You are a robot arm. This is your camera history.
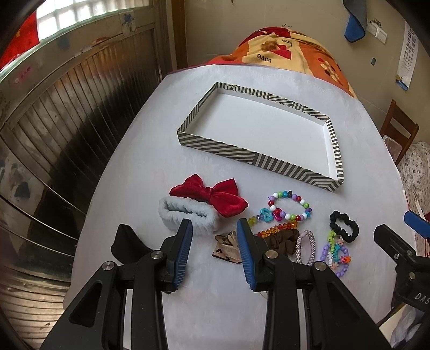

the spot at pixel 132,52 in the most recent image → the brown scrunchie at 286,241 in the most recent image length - 65.0 centimetres
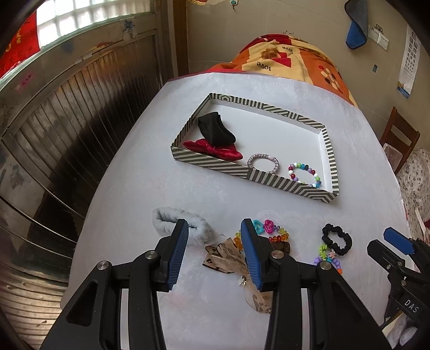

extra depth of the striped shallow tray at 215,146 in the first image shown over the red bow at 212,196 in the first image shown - 5.0 centimetres
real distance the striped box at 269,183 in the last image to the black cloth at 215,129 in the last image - 14.5 centimetres
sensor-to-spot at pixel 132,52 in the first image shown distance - 37.1 centimetres
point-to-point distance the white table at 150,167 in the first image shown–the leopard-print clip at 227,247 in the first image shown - 19.5 centimetres
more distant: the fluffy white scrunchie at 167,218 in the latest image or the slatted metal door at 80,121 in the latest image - the slatted metal door
